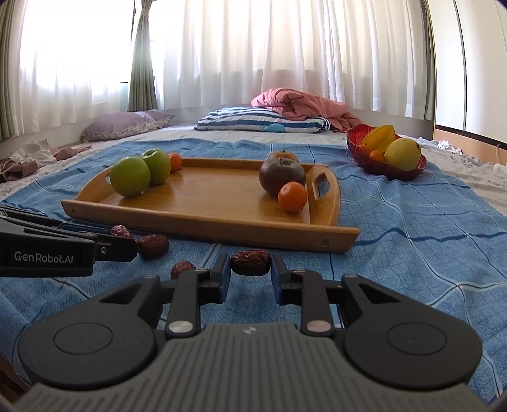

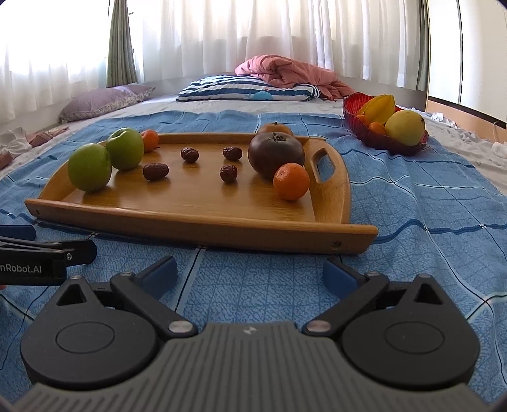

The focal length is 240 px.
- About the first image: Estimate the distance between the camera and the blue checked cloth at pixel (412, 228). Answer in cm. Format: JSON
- {"result_cm": 24.3}
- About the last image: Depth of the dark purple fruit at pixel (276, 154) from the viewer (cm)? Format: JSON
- {"result_cm": 24.6}
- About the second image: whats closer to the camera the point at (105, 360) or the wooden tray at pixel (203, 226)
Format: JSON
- {"result": "point at (105, 360)"}
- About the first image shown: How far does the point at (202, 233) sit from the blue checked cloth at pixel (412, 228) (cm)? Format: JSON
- {"result_cm": 24.8}
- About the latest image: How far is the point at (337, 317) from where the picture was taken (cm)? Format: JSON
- {"result_cm": 6.0}
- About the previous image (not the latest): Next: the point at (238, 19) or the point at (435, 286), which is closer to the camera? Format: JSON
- {"result": "point at (435, 286)"}
